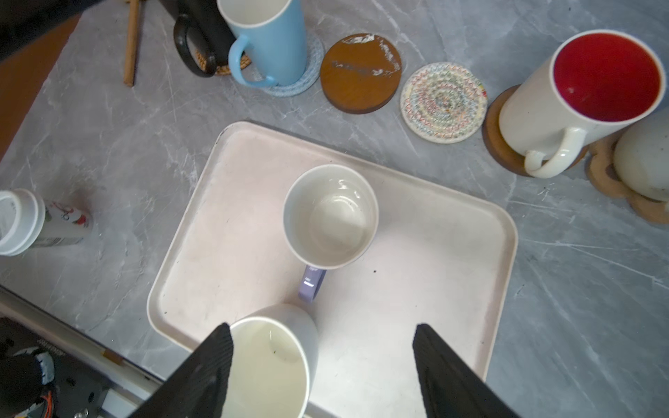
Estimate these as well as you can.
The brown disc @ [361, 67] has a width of 4in.
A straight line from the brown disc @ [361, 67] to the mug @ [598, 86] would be 10in long.
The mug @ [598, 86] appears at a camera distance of 9in.
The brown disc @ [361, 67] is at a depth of 12in.
